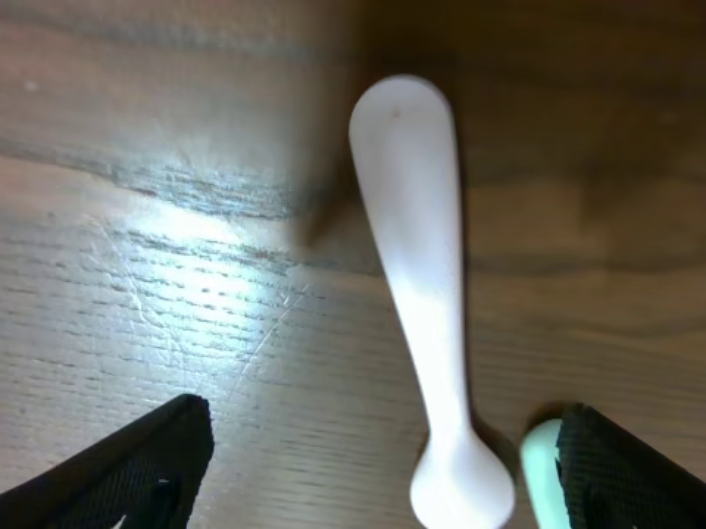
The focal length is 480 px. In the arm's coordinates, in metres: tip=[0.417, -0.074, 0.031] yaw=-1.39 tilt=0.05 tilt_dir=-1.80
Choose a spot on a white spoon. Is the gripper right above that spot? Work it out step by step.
White spoon: pixel (400, 124)
Where the gripper would land: (374, 322)
Gap right in the image ≈ 0.006 m
Gap up in the image ≈ 0.055 m
Image right, in the arm's axes = (cos(yaw), sin(yaw)) = (cos(-1.39), sin(-1.39)) = (0.180, -0.984)
Image up, in the arm's axes = (-sin(yaw), cos(yaw)) = (0.984, 0.180)
Move = gap right · image right + gap up · image up = 0.006 · (0.180, -0.984) + 0.055 · (0.984, 0.180) = (0.055, 0.004) m
Goal = tip + move = (0.417, -0.074) + (0.055, 0.004) = (0.472, -0.070) m
Distance to move = √(0.055² + 0.004²) = 0.055 m
Lined up (within 0.02 m)? 0.055 ≥ 0.02, so no
